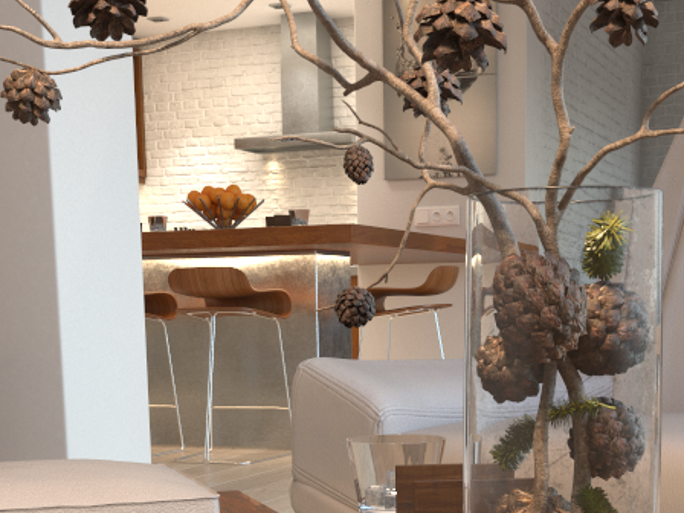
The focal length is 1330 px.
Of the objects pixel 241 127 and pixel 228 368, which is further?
pixel 241 127

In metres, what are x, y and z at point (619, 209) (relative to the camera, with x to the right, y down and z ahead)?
(0.15, -0.02, 0.77)

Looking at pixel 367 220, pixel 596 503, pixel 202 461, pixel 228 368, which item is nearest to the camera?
pixel 596 503

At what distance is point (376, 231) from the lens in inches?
215

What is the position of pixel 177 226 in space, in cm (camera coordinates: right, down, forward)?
(-137, -23, 1151)

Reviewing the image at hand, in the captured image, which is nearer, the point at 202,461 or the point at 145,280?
the point at 202,461

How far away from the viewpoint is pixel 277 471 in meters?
4.99

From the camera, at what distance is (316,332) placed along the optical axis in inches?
225

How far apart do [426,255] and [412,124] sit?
137 centimetres

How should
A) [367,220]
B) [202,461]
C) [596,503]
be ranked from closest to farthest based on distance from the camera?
[596,503], [202,461], [367,220]

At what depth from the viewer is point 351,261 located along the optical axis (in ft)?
24.0

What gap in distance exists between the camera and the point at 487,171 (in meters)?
7.60

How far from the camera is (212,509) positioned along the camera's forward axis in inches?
56.2

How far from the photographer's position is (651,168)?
34.8ft

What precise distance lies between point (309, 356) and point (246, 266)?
476 mm

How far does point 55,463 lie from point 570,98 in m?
7.22

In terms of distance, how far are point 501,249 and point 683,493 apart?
949 millimetres

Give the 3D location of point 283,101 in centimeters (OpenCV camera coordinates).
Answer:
(-45, -115, 1081)

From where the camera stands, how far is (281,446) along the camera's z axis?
5765 millimetres

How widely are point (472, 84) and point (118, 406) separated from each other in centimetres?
416

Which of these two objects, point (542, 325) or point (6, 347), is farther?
point (6, 347)

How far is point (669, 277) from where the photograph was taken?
2.42 metres

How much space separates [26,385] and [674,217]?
2021mm
